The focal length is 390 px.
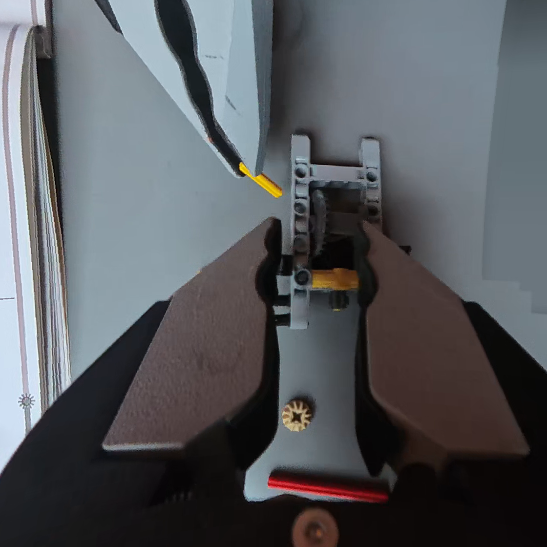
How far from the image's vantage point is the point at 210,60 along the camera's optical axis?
0.429 feet

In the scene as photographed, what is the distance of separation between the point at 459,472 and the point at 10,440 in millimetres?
176

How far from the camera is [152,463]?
0.07 m

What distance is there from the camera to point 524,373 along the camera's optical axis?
71mm

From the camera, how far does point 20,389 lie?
0.566 ft

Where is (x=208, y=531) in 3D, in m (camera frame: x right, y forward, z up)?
(-0.007, 0.053, -0.033)

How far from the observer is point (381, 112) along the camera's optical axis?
18.3 centimetres

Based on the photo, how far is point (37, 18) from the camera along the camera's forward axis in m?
0.19

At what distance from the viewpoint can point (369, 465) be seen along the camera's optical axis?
0.16 meters

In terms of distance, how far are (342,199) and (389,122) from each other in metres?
0.04

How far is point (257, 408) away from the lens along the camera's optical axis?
7.2cm

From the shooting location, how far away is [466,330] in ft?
0.27

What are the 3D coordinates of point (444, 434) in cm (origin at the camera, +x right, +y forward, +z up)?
(2.9, 6.3, -2.7)

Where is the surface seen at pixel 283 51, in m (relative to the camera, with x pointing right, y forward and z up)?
(0.007, 0.187, 0.108)
